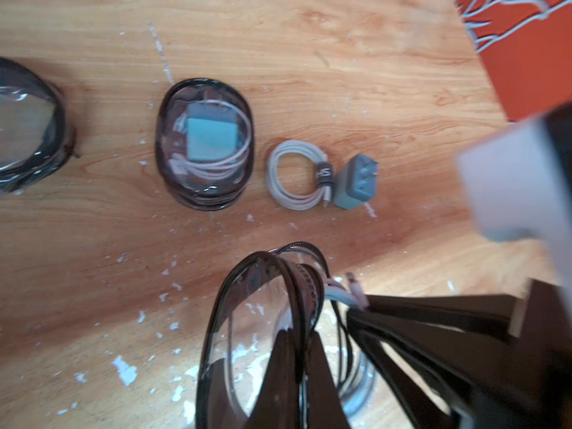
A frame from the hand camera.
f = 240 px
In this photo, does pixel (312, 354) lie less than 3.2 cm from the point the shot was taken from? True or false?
false
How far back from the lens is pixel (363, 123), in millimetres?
305 mm
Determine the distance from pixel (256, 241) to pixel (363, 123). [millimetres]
202 mm
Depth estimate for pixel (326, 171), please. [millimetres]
250 mm
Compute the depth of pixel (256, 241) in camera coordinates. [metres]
0.228 m
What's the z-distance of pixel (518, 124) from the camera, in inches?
2.3 in
